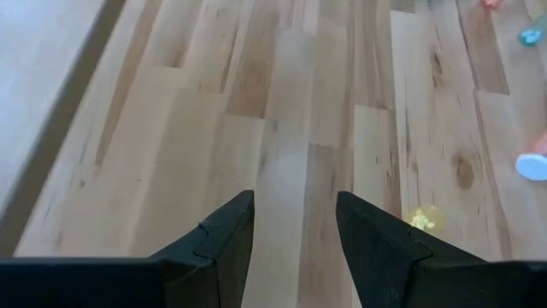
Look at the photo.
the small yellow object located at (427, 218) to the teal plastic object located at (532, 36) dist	28.0 cm.
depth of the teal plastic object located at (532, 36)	32.7 cm.
